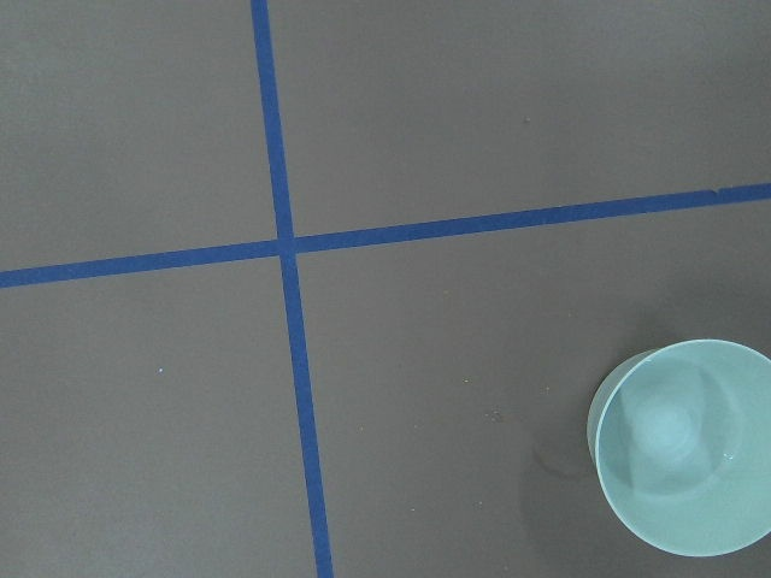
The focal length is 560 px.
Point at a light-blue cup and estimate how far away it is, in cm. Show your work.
Location: (678, 430)
Edge pixels: (679, 343), (679, 553)
Apparent size = 553 - 343 = 210 px
Actual size: about 12.0 cm
Distance from the camera = focal length * actual size / apparent size = 560 * 12.0 / 210 = 32.0 cm
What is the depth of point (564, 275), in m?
0.352
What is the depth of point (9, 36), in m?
0.344
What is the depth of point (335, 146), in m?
0.348
